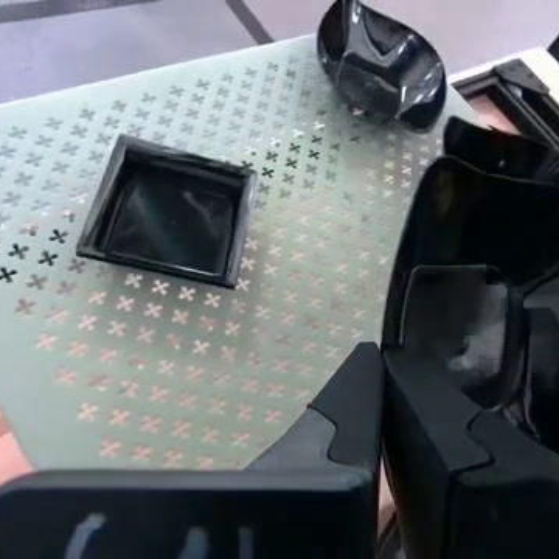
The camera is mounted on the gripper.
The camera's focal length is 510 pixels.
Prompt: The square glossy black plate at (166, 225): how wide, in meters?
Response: 0.061 meters

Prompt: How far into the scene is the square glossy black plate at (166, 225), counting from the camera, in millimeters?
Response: 211 millimeters

